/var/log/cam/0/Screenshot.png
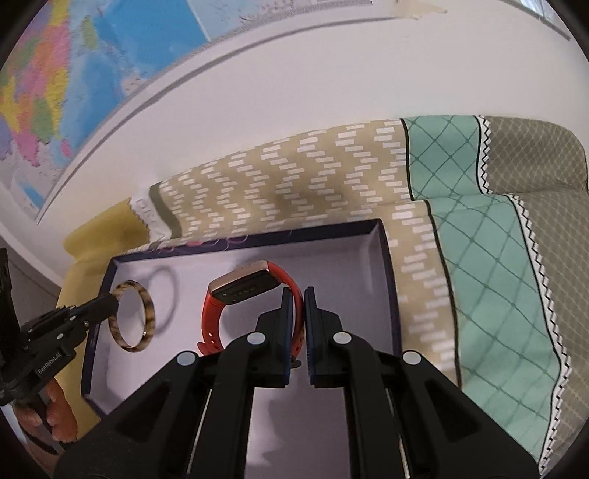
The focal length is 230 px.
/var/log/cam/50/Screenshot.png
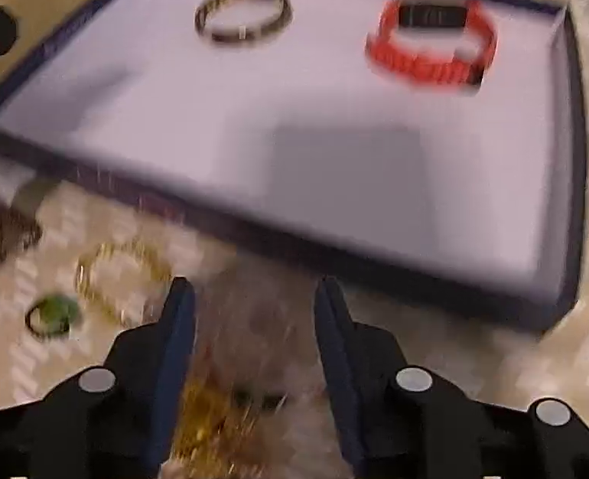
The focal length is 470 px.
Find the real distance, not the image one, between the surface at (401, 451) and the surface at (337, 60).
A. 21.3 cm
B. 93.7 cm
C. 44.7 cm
A. 21.3 cm
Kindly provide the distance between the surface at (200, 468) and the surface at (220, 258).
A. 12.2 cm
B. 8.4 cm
B. 8.4 cm
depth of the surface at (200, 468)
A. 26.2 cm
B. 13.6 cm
B. 13.6 cm
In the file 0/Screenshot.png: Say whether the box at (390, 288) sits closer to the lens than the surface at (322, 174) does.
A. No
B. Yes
B. Yes
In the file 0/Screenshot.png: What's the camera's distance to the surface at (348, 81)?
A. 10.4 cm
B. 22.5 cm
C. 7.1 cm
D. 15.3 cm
D. 15.3 cm
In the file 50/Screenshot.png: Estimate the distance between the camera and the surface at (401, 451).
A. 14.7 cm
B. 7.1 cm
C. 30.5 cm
B. 7.1 cm
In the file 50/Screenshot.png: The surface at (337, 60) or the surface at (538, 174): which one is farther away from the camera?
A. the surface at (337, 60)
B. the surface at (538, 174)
A. the surface at (337, 60)
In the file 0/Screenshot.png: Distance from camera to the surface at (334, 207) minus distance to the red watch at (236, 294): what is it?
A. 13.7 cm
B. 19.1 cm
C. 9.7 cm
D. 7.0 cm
C. 9.7 cm
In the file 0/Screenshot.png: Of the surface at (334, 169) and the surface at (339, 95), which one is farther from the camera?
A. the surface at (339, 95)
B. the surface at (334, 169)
B. the surface at (334, 169)
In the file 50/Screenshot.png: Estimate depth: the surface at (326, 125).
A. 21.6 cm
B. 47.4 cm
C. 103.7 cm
A. 21.6 cm
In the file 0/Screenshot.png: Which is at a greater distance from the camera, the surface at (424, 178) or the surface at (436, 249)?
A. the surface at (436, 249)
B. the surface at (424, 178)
B. the surface at (424, 178)
